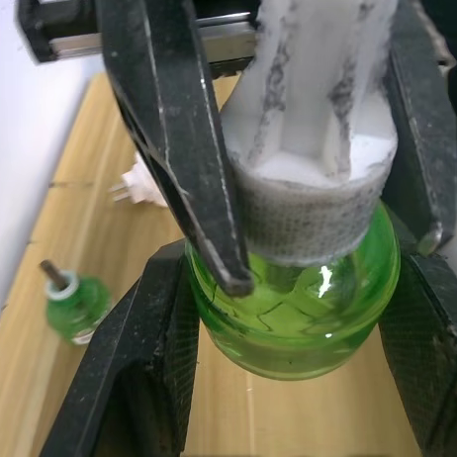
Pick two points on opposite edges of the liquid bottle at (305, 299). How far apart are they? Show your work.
True span ≈ 3.7 cm
Endpoints: (202, 320), (397, 281)
Span in pixels = sqrt((397 - 202)^2 + (320 - 281)^2) = 199 px
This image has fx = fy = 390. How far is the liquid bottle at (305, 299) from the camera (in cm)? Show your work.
Depth = focal length * true span / span in pixels = 390 * 3.7 / 199 = 7.3 cm
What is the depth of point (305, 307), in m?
0.067
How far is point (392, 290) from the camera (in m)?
0.071
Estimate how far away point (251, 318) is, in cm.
6.7
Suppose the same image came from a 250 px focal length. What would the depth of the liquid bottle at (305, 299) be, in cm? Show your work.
Depth = focal length * true span / span in pixels = 250 * 3.7 / 199 = 4.6 cm
